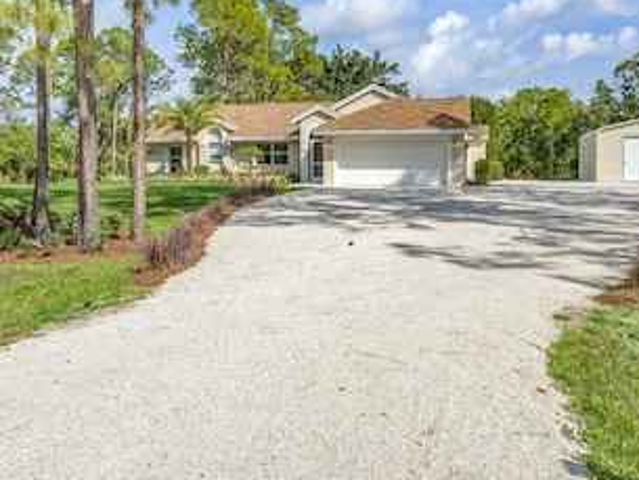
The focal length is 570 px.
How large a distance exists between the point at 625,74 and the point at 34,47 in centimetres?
3837

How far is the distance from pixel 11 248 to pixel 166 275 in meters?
3.35

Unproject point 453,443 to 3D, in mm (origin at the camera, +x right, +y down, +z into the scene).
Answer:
(634, 934, 2830)

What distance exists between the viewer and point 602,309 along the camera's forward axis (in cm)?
496

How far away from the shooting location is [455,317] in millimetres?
4843

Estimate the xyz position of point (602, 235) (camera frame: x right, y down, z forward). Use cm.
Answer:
(434, -11, 875)

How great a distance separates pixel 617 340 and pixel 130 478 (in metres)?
3.34

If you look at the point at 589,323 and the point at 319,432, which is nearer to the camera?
the point at 319,432

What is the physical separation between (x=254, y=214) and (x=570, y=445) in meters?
9.37

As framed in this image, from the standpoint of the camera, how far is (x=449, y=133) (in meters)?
19.6

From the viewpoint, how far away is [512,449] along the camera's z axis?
9.04 feet

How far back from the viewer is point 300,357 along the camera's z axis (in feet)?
13.2

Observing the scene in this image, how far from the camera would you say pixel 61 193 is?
17.5 metres

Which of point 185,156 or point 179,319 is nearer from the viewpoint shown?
point 179,319

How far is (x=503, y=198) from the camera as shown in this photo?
15224 mm

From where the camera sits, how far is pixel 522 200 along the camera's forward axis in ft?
47.8

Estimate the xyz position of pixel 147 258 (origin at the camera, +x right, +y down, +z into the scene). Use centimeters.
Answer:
(-202, 18, 694)

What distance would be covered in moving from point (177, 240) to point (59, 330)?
267 centimetres

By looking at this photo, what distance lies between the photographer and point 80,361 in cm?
409

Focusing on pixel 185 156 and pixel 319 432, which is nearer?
pixel 319 432

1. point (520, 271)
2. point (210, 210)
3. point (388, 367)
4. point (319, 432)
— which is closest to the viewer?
point (319, 432)

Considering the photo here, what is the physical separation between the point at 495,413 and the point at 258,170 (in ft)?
83.7

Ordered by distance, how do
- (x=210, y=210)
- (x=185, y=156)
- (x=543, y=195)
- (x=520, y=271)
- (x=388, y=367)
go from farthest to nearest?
(x=185, y=156)
(x=543, y=195)
(x=210, y=210)
(x=520, y=271)
(x=388, y=367)
